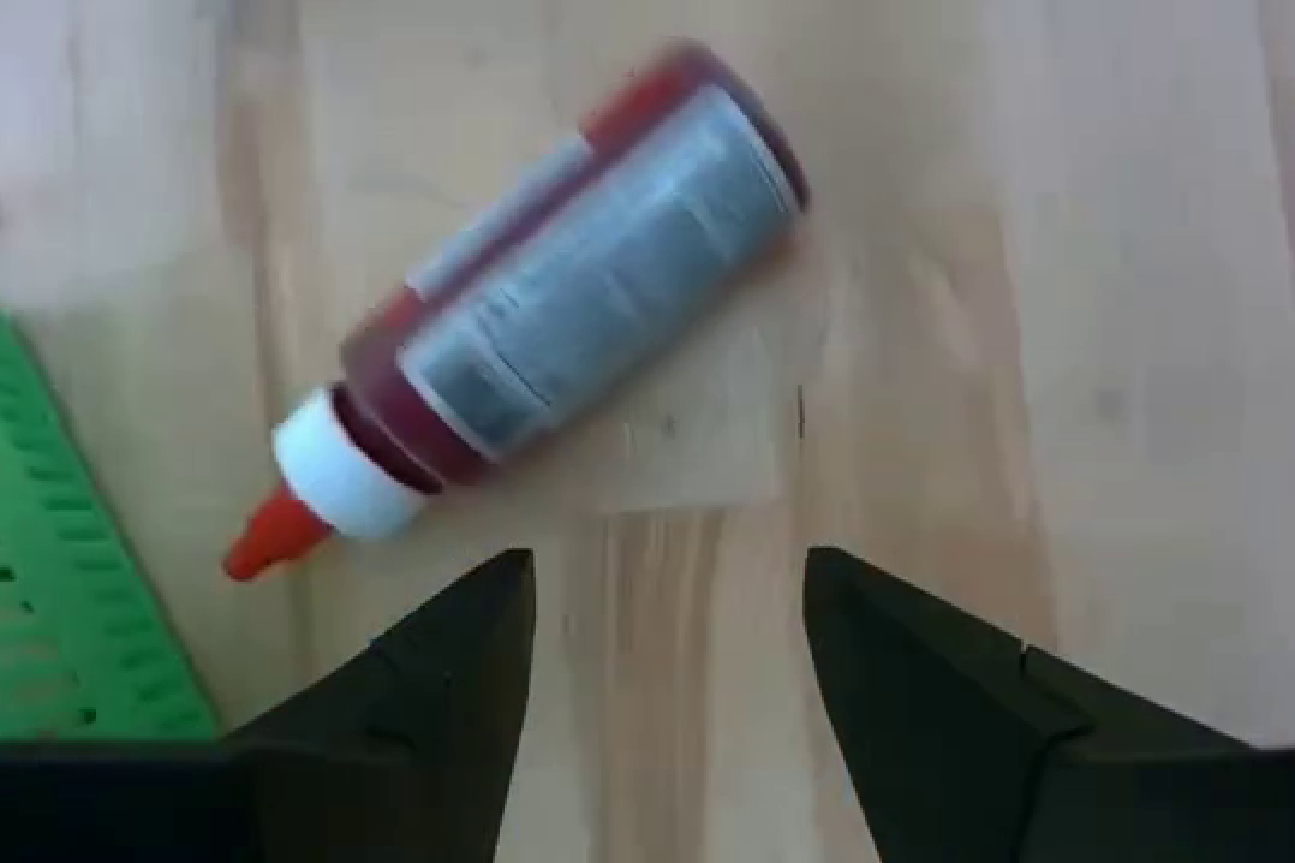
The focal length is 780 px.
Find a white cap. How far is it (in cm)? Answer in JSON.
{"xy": [342, 484], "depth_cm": 12.7}
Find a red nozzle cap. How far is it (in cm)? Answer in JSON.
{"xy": [284, 532], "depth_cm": 14.0}
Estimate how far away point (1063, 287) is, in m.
0.14
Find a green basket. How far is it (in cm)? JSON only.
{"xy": [10, 592], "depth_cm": 13.4}
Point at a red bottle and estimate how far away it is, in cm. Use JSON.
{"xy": [592, 263], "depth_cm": 11.8}
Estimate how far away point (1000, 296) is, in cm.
13.7
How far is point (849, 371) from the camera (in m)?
0.14
